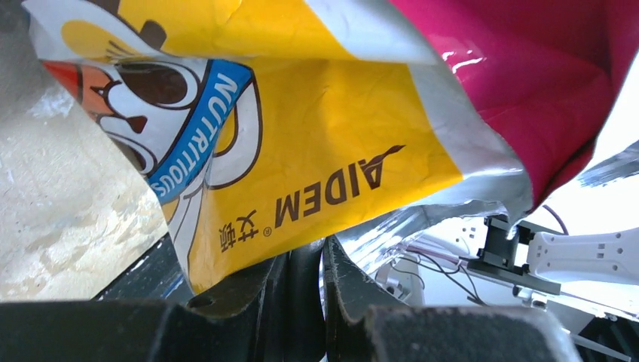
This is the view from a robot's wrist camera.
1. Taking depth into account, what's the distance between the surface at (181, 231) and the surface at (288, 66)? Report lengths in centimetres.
about 8 cm
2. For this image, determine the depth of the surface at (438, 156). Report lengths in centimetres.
about 8 cm
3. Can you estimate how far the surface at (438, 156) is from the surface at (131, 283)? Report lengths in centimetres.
about 27 cm
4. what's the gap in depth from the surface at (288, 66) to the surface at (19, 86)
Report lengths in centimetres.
about 5 cm
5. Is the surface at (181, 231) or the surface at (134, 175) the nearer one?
the surface at (181, 231)
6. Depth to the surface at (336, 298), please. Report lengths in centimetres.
about 8 cm
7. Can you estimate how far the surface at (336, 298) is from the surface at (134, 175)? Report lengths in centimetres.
about 21 cm
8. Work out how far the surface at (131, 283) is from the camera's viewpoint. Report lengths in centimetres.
about 26 cm
